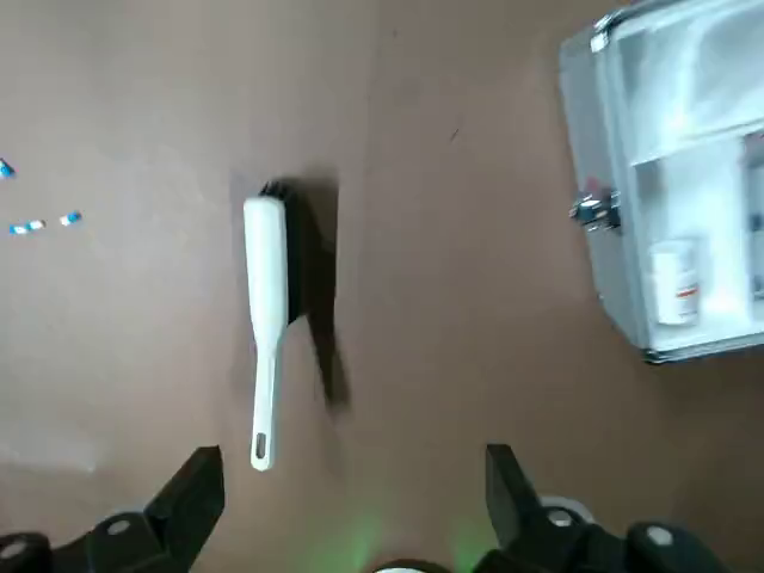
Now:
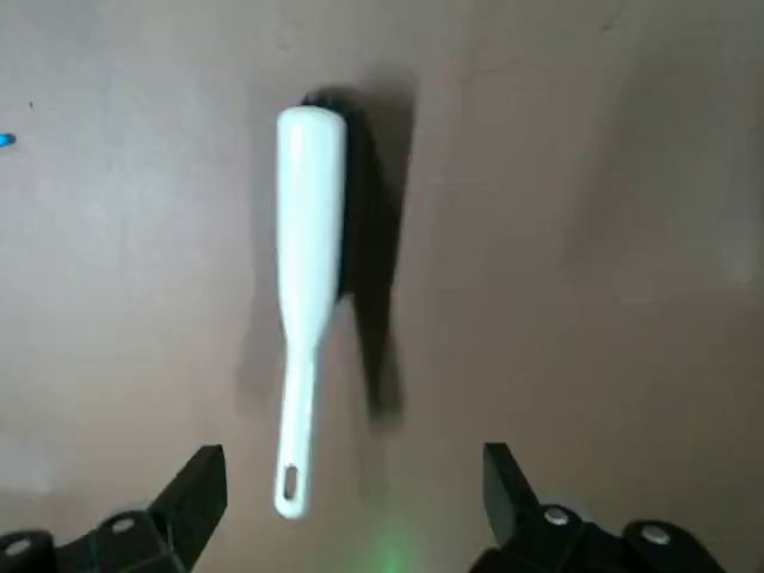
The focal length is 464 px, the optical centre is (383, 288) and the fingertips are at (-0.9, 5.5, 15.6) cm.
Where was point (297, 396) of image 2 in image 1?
[263, 385]
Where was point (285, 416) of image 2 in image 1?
[256, 399]
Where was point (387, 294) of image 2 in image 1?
[331, 317]
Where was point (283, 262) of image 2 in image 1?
[251, 297]
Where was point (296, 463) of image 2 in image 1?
[265, 432]
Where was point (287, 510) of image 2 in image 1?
[259, 465]
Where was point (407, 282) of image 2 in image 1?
[345, 308]
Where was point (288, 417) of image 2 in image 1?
[258, 399]
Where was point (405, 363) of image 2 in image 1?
[349, 367]
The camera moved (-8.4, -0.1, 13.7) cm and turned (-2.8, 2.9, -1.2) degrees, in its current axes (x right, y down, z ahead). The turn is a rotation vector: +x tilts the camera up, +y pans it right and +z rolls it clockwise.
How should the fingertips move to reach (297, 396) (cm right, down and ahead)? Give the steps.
In image 1: (263, 385)
Lens distortion: small
Corrected for the turn = (263, 385) rotated by (2.8, -2.9, 1.2) degrees = (237, 360)
Parallax in x = 237 - 297 = -60 px
Pixels from centre = 237 - 383 = -146 px
Depth = (focal length * move right - pixels from centre * move ahead) / parallax = (464 * (-8.4) - (-146) * 13.7) / (-60) = (-3897.6 - (-2000.2)) / (-60) = -1897.4 / (-60) = 31.6 cm
Right of the camera = (x - centre x) * depth / focal length = (297 - 383) * 31.6 / 464 = -5.9 cm
Down from the camera = (y - centre y) * depth / focal length = (396 - 288) * 31.6 / 464 = 7.4 cm
Offset = (right, down, depth) - fingertips = (-5.9, 7.4, 31.6) - (-0.9, 5.5, 15.6) = (-5.0, 1.9, 16.0) cm
Is that point where the fingertips would close? no
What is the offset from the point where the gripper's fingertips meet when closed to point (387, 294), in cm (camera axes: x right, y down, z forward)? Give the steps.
In image 1: (331, 317)
Lens distortion: small
Corrected for the turn = (331, 317) rotated by (2.8, -2.9, 1.2) degrees = (307, 293)
Parallax in x = 307 - 387 = -80 px
Pixels from centre = 307 - 383 = -76 px
Depth = (focal length * move right - pixels from centre * move ahead) / parallax = (464 * (-8.4) - (-76) * 13.7) / (-80) = (-3897.6 - (-1041.2)) / (-80) = -2856.4 / (-80) = 35.7 cm
Right of the camera = (x - centre x) * depth / focal length = (387 - 383) * 35.7 / 464 = 0.3 cm
Down from the camera = (y - centre y) * depth / focal length = (294 - 288) * 35.7 / 464 = 0.5 cm
Offset = (right, down, depth) - fingertips = (0.3, 0.5, 35.7) - (-0.9, 5.5, 15.6) = (1.2, -5.0, 20.1) cm
Is that point where the fingertips would close? no
